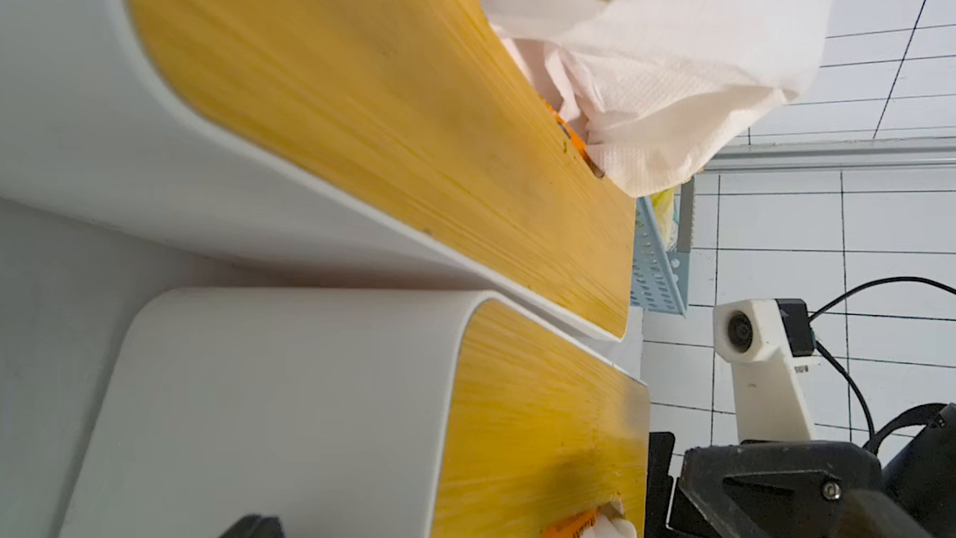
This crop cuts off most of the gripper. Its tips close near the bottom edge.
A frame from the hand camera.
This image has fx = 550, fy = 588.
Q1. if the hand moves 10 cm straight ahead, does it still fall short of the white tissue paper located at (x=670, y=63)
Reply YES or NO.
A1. NO

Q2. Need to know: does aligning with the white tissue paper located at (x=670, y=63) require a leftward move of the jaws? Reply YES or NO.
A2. NO

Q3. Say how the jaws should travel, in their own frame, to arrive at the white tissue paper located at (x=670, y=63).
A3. 3.0 cm to the right / 6.2 cm up / 6.0 cm forward

